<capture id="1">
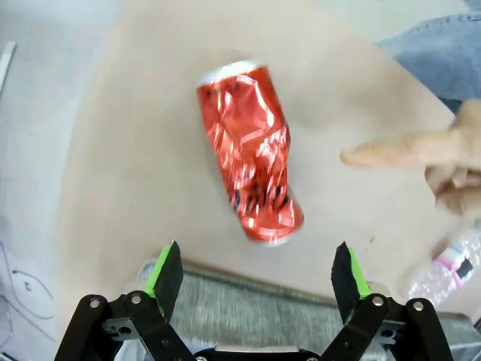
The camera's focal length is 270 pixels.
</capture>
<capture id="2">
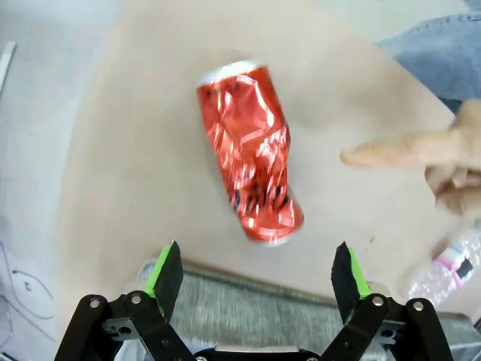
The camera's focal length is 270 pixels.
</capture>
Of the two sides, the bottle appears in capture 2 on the right.
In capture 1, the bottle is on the right.
